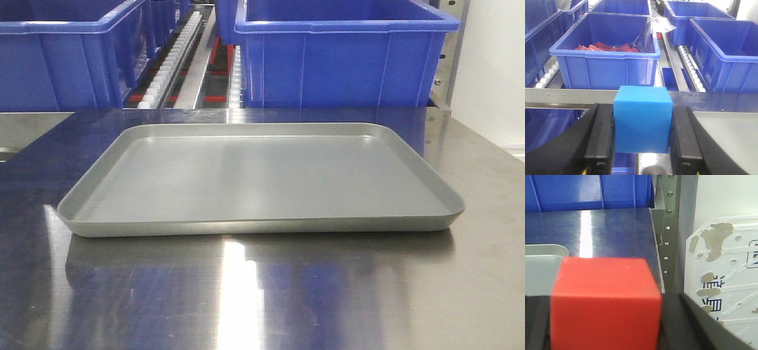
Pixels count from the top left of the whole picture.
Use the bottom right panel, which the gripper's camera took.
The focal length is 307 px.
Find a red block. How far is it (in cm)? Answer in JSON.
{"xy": [604, 314], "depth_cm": 8.7}
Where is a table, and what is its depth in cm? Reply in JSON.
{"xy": [608, 227], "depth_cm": 56.0}
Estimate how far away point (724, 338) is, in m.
0.089
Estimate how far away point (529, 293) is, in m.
0.423
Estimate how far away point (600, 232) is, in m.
0.548
